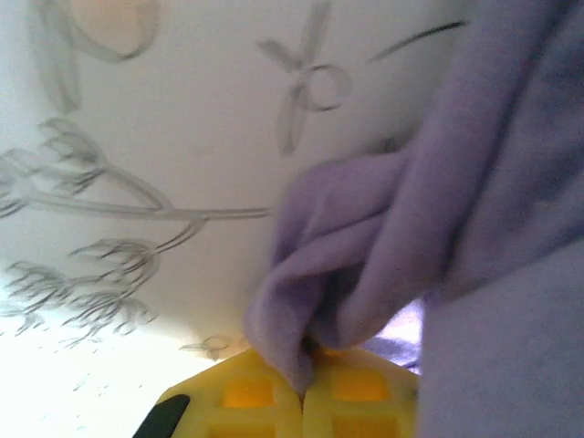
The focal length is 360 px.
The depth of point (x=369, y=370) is 7 cm.
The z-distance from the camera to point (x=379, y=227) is 6 cm.
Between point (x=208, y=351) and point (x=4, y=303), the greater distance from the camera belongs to point (x=208, y=351).
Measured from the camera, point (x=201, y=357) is 9 cm away.
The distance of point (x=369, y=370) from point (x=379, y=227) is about 3 cm.
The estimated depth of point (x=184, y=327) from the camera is 8 cm.
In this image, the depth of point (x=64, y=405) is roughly 9 cm.
